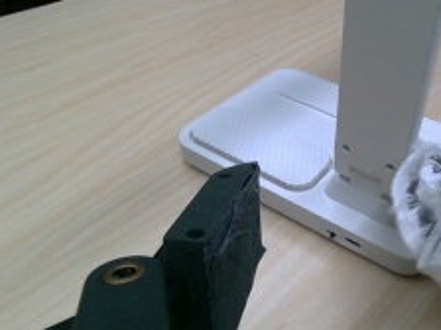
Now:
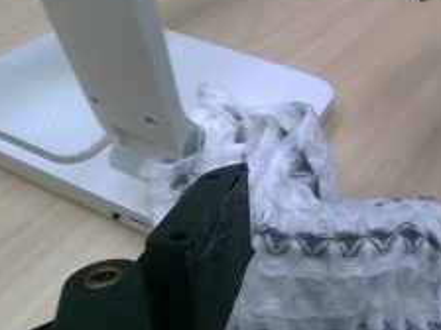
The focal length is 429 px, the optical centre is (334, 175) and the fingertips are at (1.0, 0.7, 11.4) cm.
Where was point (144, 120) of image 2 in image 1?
[385, 166]
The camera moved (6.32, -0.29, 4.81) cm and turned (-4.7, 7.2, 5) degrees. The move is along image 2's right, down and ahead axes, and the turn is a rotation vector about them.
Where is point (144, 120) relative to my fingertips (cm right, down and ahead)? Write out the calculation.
Match in image 1: (385, 166)
Lens distortion: small
Without the rotation = (385, 166) rotated by (4.7, -7.2, -5) degrees = (329, 129)
Parallax in x = 329 - 144 = 185 px
Pixels from centre = 329 - 334 = -5 px
Depth = (focal length * move right - pixels from centre * move ahead) / parallax = (429 * 6.32 - (-5) * 4.81) / 185 = (2711.28 - (-24.05)) / 185 = 2735.33 / 185 = 14.8 cm
Right of the camera = (x - centre x) * depth / focal length = (144 - 334) * 14.8 / 429 = -6.6 cm
Down from the camera = (y - centre y) * depth / focal length = (120 - 175) * 14.8 / 429 = -1.9 cm
Offset = (right, down, depth) - fingertips = (-6.6, -1.9, 14.8) - (1.0, 0.7, 11.4) = (-7.6, -2.6, 3.4) cm
Between the fingers? no
